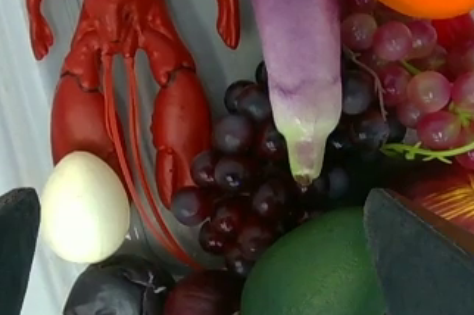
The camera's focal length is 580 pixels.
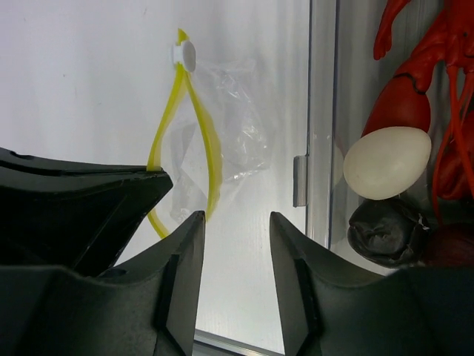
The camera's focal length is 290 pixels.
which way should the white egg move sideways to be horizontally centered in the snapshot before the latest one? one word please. Right.
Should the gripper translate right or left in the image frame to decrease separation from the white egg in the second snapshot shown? Right.
